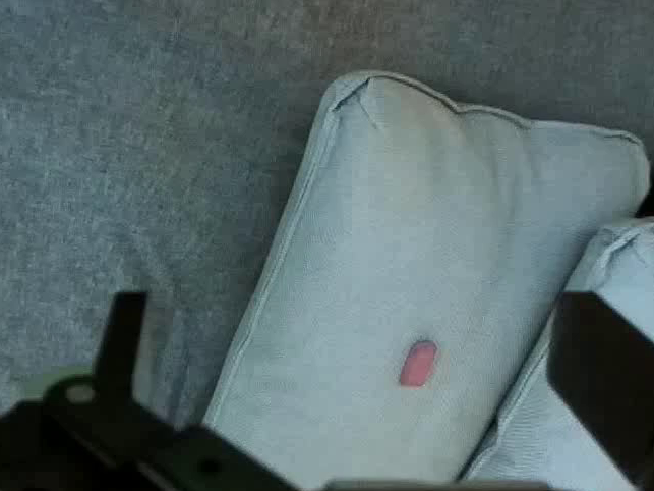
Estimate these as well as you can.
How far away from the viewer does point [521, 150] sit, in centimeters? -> 70.3 cm
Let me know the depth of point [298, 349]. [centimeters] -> 73.4 cm
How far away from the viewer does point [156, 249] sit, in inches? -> 32.6 in
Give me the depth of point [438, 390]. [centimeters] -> 76.2 cm
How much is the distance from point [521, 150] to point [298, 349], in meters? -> 0.276 m
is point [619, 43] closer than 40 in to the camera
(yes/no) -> yes
